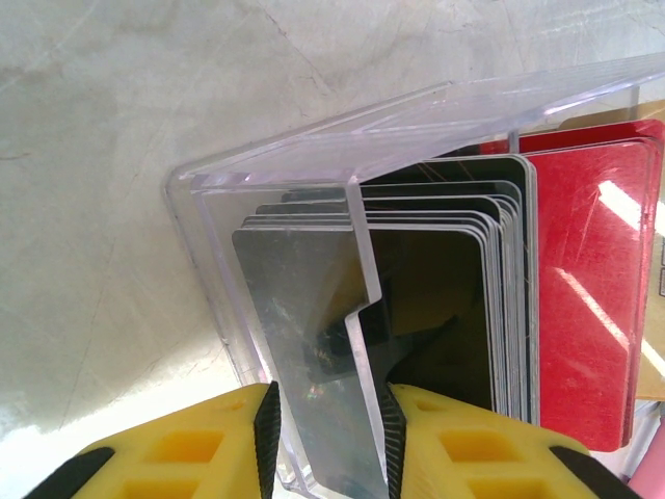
- Across and up/down, how far is the black card at <435, 312> from where the TCP is pointing? Use a full sentence.
- In the plane at right angles to the fingers, the tool must move to align with the black card at <435, 312> by 1.9 centimeters to the right and 3.0 centimeters up.
- Across and up/down, how far is the card holder at <312, 147> from where the TCP is pointing? Use a full sentence.
- In the plane at right angles to the fingers, the tool must move to align with the card holder at <312, 147> by 0.4 centimeters to the left and 5.1 centimeters up.
- Across and up/down, how far is the silver card at <301, 300> from where the TCP is pointing? Use a full sentence.
- In the plane at right angles to the fingers, the tool must move to align with the silver card at <301, 300> by 0.6 centimeters to the left and 2.6 centimeters up.
- remaining gripper advance to the card holder at <312, 147>? Use a full sentence.
- The fingertips would draw level with the card holder at <312, 147> after a forward move of 3.6 centimeters.
